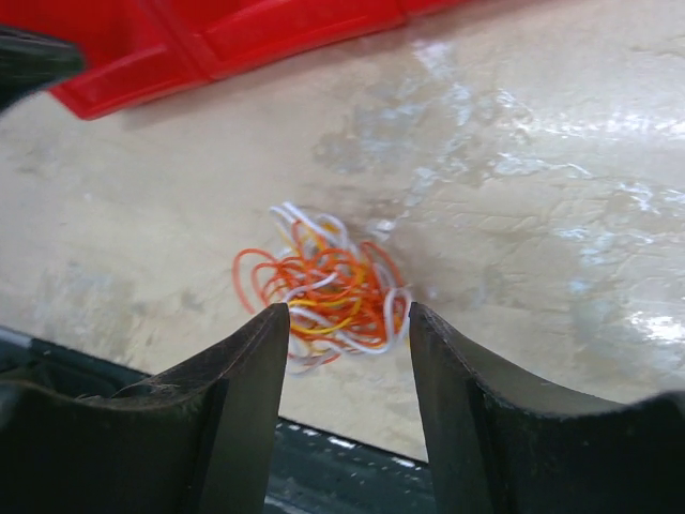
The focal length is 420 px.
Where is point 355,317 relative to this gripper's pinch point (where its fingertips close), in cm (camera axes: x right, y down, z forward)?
(0.4, 1.1, 8.0)

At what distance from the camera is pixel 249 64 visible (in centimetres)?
24.1

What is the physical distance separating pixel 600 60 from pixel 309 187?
6.57 inches

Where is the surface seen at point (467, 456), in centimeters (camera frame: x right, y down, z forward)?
(2.1, 3.5, 7.7)

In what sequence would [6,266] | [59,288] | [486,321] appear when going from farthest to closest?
[6,266] > [59,288] > [486,321]

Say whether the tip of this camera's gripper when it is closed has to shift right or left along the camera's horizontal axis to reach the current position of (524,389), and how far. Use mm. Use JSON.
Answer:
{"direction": "right", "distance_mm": 32}

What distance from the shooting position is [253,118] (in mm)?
276

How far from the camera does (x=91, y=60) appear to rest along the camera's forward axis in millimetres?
298

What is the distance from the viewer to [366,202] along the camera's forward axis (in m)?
0.252

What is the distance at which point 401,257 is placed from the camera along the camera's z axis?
248 mm

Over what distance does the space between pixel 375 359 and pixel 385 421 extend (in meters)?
0.041

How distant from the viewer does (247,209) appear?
288 millimetres

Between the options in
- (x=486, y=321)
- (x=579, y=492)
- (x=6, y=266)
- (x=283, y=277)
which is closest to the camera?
(x=579, y=492)

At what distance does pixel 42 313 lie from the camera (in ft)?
1.314

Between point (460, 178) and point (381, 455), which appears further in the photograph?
point (381, 455)

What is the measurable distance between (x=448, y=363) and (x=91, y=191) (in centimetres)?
36.0

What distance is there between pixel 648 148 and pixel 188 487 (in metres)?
0.225

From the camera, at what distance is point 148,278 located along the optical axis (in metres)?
0.336

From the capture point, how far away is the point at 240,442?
3.42 inches

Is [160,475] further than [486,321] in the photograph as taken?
No

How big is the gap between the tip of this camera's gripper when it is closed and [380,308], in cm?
8.4

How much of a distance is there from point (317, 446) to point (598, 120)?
257 millimetres

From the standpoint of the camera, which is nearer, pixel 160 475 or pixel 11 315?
pixel 160 475

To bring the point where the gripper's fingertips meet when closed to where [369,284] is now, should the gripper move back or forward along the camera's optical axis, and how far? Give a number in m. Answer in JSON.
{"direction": "forward", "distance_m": 0.085}

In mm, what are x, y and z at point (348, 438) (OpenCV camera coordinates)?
(-2, 117, 281)

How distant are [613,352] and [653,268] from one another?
46 millimetres

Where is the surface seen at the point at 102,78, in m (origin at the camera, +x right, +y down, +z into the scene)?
(-0.160, -0.119, 0.267)
